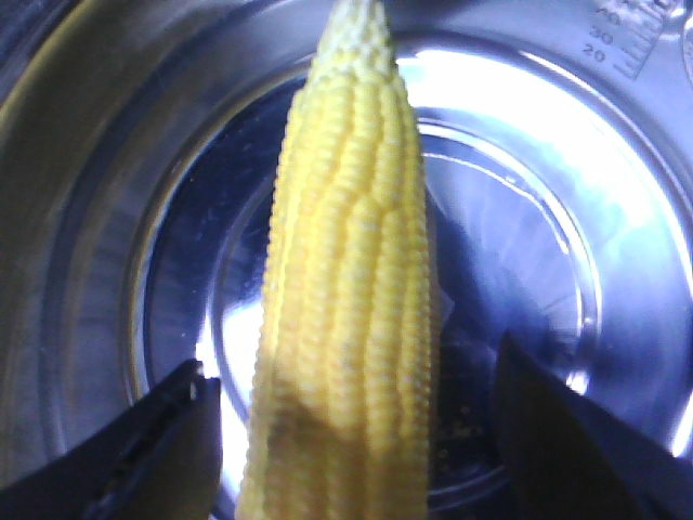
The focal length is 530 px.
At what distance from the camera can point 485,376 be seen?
167 mm

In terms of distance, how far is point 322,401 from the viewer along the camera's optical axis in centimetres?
11.0

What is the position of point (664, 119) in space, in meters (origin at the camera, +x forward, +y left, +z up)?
(0.148, -0.089, 0.035)

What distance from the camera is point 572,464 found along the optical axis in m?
0.08

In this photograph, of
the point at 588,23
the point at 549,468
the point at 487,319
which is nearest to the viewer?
the point at 549,468

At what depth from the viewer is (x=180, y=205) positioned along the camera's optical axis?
0.598 ft

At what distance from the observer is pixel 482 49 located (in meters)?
0.17

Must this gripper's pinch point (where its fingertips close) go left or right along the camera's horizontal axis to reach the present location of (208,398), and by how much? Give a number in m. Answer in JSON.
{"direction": "left", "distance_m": 0.030}

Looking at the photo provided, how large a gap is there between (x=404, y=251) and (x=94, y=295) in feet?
0.35

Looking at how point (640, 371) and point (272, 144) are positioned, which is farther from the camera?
point (272, 144)

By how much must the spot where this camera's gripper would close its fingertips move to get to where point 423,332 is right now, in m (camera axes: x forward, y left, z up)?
(0.003, -0.015, 0.013)

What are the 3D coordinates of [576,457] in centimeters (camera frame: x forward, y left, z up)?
(7.9, -3.4, -3.1)

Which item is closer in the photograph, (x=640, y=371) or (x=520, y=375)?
(x=520, y=375)

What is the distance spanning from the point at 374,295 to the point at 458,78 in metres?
0.09

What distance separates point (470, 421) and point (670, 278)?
0.07 metres

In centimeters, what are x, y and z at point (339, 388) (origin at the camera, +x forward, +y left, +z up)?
(11.0, 0.1, -2.9)

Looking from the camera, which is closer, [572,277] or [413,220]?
[413,220]

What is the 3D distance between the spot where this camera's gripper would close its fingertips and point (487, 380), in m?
0.07

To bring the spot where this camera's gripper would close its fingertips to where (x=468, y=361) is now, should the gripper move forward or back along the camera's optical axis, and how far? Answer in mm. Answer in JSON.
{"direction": "forward", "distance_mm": 52}

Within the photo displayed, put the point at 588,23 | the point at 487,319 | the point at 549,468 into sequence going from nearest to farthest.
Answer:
the point at 549,468, the point at 588,23, the point at 487,319

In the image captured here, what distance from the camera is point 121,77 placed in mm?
159

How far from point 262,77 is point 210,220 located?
0.169ft

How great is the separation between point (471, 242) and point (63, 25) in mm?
133

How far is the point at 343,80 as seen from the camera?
0.526ft

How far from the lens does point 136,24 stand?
152mm

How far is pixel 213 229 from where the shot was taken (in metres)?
0.18
